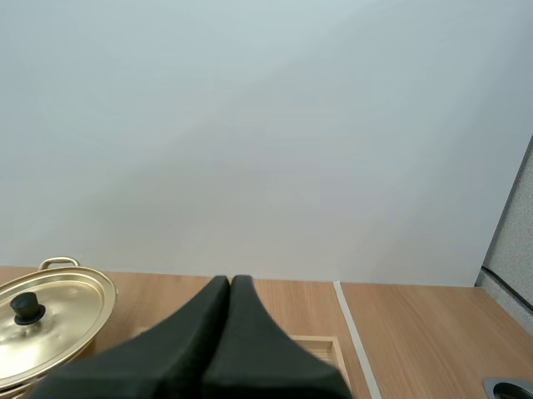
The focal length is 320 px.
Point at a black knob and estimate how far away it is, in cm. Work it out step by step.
Pixel: (28, 309)
Edge pixels: (23, 294), (32, 323)
Size in pixels = √((32 − 23)² + (323 − 294)²) = 30 px
True size ≈ 3.3 cm
Depth = focal length × true size ÷ size in pixels = 320 × 3.3 ÷ 30 = 35.2 cm
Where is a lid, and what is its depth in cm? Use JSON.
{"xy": [54, 309], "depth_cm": 35.7}
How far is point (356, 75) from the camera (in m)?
0.432
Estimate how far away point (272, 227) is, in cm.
52.1
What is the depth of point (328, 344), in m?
0.412
